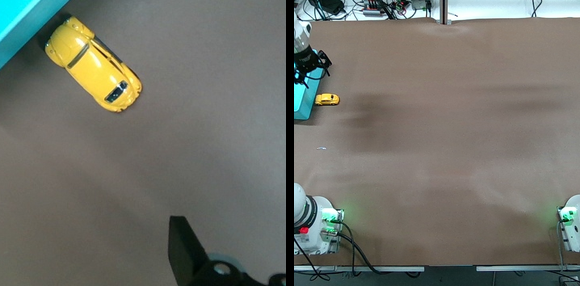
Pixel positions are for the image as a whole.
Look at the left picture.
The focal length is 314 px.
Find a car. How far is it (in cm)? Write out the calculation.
Position in the image: (94, 72)
Edge pixels: (55, 29), (132, 103)
Size in pixels = √((132 - 55)² + (103 - 29)²) = 107 px
Physical size ≈ 10.6 cm
Depth = focal length × physical size / size in pixels = 314 × 10.6 / 107 = 31.1 cm
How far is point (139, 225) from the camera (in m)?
0.365
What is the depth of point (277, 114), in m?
0.318
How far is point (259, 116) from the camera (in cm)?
32.0
